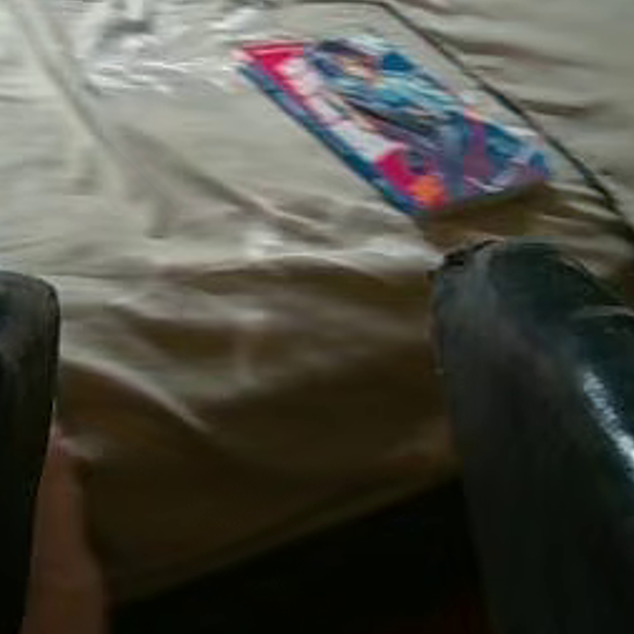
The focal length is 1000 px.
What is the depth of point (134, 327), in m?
0.553
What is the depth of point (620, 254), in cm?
73.5
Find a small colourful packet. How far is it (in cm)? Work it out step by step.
Position in the image: (399, 126)
Edges: (265, 46), (505, 197)
Apparent size = sqrt((505 - 265)**2 + (197 - 46)**2) = 284 px
Actual size ~ 23.0 cm
Distance = focal length * actual size / apparent size = 1000 * 23.0 / 284 = 81.0 cm
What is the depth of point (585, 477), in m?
0.065
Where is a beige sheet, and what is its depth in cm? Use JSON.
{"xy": [136, 106], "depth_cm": 70.6}
